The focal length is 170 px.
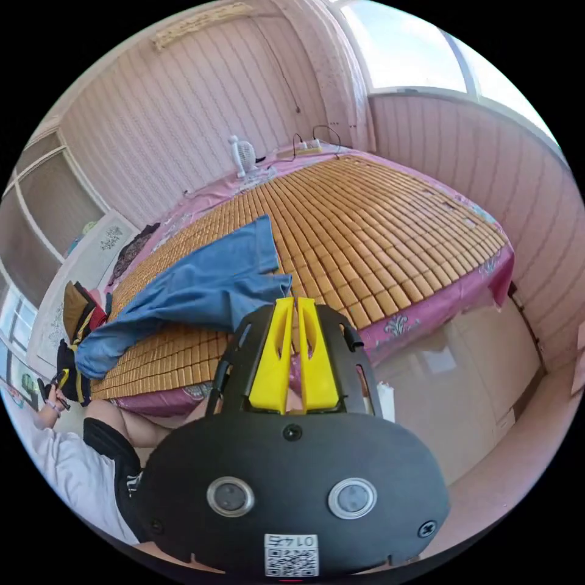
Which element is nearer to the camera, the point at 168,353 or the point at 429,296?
the point at 429,296

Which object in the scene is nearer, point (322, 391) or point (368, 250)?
point (322, 391)

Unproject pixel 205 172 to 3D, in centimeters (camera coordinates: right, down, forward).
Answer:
(-94.0, -132.6, 137.5)

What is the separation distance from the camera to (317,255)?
1.108ft

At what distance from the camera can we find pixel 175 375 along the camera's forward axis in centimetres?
29.2

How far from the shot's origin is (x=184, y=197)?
1442 mm

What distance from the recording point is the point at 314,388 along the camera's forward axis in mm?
62

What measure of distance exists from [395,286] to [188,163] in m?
2.103

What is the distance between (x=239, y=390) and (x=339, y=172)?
765mm

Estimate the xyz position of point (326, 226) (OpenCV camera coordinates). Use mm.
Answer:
(75, -169, 378)

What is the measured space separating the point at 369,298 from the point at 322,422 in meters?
0.233

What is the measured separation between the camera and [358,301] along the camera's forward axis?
0.253 metres

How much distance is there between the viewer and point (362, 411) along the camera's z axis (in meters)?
0.052

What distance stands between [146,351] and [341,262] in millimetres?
550

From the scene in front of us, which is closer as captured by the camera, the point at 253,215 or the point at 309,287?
the point at 309,287

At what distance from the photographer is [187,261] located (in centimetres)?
51.6

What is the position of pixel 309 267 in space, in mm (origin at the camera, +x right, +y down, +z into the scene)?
(30, -59, 326)

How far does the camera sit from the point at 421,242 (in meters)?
0.270

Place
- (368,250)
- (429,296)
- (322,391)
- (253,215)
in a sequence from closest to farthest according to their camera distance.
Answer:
(322,391)
(429,296)
(368,250)
(253,215)

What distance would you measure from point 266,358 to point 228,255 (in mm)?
431

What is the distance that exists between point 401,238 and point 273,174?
0.822 m

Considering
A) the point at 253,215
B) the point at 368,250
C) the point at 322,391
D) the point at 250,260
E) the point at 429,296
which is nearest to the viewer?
the point at 322,391

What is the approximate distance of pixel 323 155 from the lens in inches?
30.24
